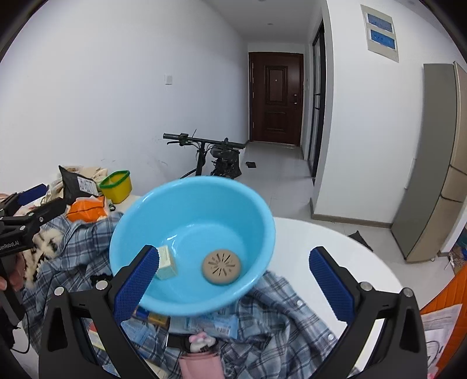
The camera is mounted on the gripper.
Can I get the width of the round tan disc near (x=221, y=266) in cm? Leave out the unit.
8.0

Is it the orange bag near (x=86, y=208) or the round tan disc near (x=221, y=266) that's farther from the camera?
orange bag

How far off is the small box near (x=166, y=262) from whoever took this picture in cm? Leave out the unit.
31.7

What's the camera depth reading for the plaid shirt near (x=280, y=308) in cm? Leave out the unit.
24.9

